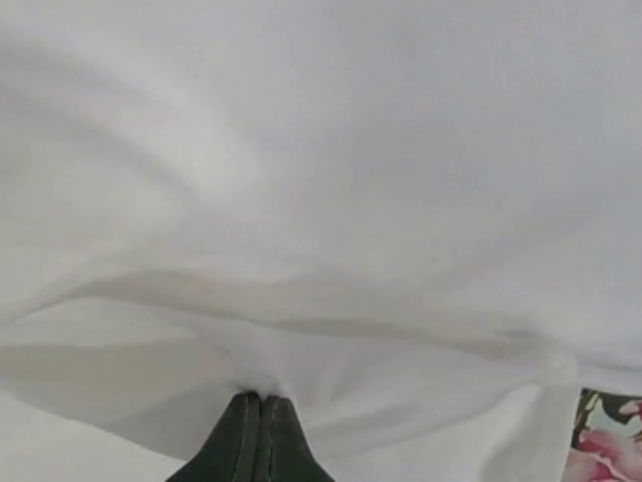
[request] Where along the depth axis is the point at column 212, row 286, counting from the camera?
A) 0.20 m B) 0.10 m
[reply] A) 0.20 m
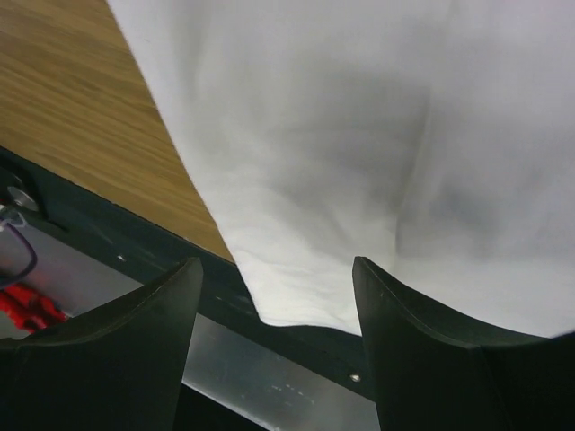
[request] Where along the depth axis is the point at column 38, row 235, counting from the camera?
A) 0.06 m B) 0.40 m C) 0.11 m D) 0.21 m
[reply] B) 0.40 m
